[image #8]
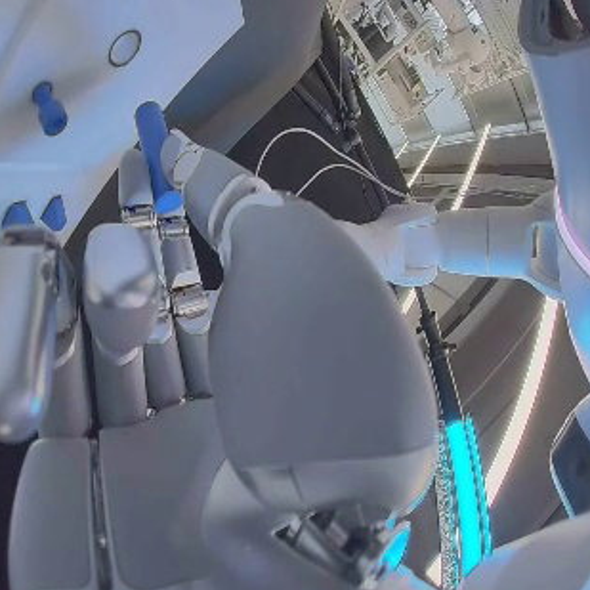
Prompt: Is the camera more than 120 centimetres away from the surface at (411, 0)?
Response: yes

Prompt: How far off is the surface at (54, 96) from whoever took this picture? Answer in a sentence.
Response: The depth at the surface at (54, 96) is 7.3 centimetres.

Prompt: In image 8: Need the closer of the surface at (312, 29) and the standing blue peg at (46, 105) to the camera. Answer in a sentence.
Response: Comparing the surface at (312, 29) and the standing blue peg at (46, 105), the smaller distance from the camera belongs to the standing blue peg at (46, 105).

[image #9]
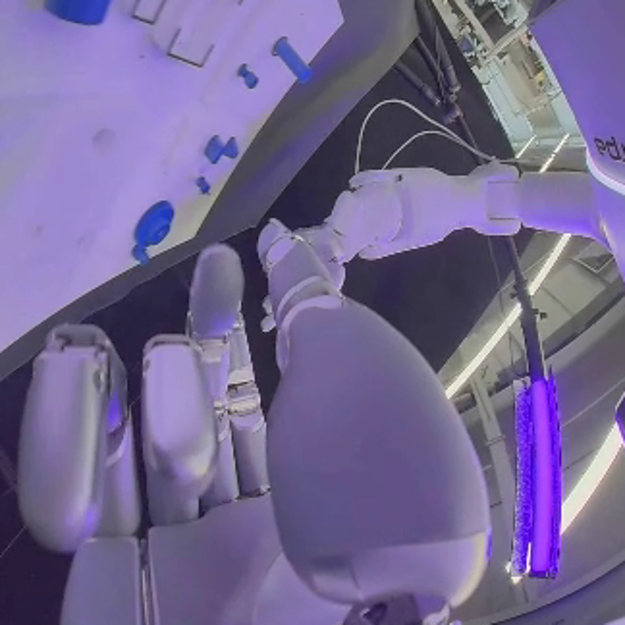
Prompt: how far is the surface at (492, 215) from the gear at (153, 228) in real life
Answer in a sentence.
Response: The 3D distance between the gear at (153, 228) and the surface at (492, 215) comes to 57.2 centimetres.

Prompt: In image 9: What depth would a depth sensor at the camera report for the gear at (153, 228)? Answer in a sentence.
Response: The gear at (153, 228) sits 28.3 centimetres from the camera.

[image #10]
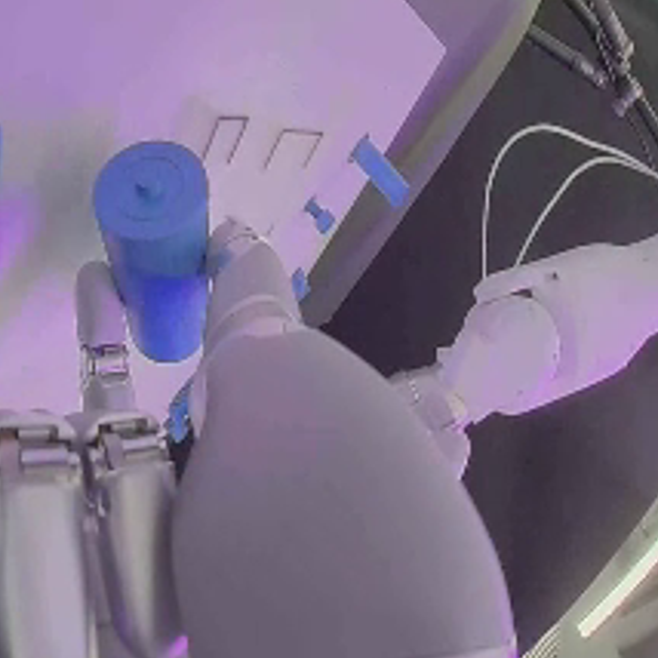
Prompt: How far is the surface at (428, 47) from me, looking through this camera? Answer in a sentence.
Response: The surface at (428, 47) is at a depth of 29.7 centimetres.

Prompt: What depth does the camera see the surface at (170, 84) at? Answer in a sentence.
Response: Relative to the camera, the surface at (170, 84) sits at a depth of 12.1 centimetres.

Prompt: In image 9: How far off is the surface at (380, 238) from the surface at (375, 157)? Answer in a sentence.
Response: The surface at (380, 238) lies at a distance from the surface at (375, 157) of about 46.6 centimetres.

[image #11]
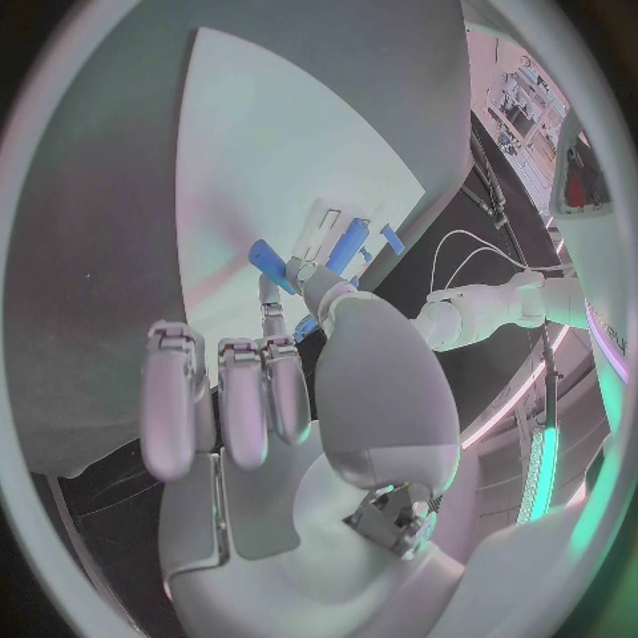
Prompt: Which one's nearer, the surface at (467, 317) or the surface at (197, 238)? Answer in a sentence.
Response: Comparing the surface at (467, 317) and the surface at (197, 238), the smaller distance from the camera belongs to the surface at (197, 238).

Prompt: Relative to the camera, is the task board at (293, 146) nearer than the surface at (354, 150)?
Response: yes

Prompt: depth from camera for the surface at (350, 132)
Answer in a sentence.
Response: The z-distance from the camera to the surface at (350, 132) is 10.3 centimetres.

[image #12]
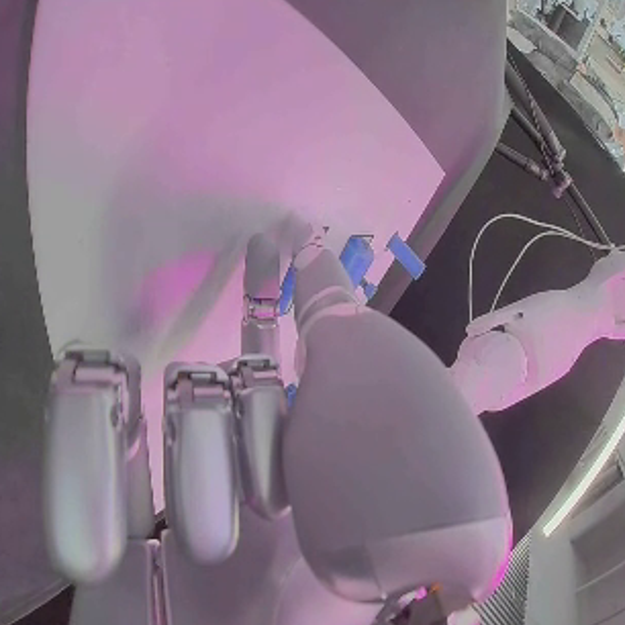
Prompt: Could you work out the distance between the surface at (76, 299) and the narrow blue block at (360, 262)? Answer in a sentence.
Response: The narrow blue block at (360, 262) lies at a distance from the surface at (76, 299) of about 15.2 centimetres.

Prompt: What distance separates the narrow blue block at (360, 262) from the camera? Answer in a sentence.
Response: The range from the camera to the narrow blue block at (360, 262) is 17.5 centimetres.

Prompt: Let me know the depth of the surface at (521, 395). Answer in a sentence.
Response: The surface at (521, 395) sits 29.3 centimetres from the camera.

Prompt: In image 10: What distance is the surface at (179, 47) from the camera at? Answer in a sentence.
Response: The surface at (179, 47) lies at roughly 11.5 centimetres from the camera.

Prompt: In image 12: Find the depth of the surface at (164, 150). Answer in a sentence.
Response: The surface at (164, 150) is at a depth of 7.0 centimetres.

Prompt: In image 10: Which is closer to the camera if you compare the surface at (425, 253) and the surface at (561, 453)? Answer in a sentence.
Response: Between the surface at (425, 253) and the surface at (561, 453), the one closer to the camera is the surface at (425, 253).

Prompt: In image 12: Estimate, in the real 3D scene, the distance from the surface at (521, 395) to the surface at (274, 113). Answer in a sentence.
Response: The Euclidean distance from the surface at (521, 395) to the surface at (274, 113) measures 37.7 centimetres.

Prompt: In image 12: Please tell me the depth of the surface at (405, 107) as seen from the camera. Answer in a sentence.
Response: The camera's distance to the surface at (405, 107) comes out to 15.4 centimetres.

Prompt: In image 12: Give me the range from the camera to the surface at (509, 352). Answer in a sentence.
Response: The photo places the surface at (509, 352) at a depth of 29.7 centimetres.

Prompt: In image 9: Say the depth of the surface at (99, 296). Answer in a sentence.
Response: The surface at (99, 296) lies at roughly 30.1 centimetres from the camera.

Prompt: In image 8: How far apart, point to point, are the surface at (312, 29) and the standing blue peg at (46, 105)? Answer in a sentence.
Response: From the surface at (312, 29) to the standing blue peg at (46, 105) it is 40.2 centimetres.

